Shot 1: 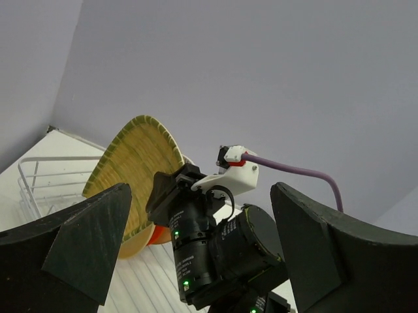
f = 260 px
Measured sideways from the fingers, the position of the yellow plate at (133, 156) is 12.3 cm to the left.
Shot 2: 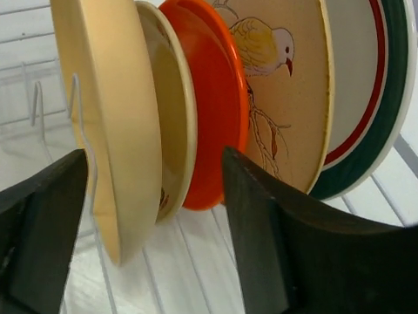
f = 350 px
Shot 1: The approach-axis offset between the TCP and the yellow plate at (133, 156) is 19.2 cm.
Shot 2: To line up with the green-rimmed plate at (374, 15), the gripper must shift right.
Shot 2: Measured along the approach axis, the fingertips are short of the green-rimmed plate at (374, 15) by 6.3 cm.
